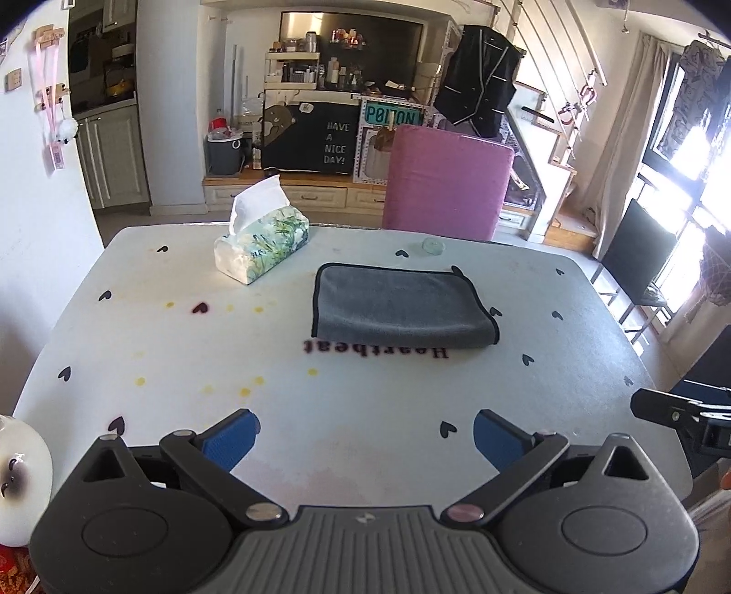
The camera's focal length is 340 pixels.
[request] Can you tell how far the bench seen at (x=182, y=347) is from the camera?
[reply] 45.3 cm.
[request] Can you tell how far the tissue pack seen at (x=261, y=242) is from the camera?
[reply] 54.3 cm.
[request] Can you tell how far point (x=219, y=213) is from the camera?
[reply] 207.6 cm.
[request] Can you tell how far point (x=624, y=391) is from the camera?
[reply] 50.6 cm.
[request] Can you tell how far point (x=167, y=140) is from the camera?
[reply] 165.4 cm.
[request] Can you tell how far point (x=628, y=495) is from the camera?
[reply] 5.3 cm.
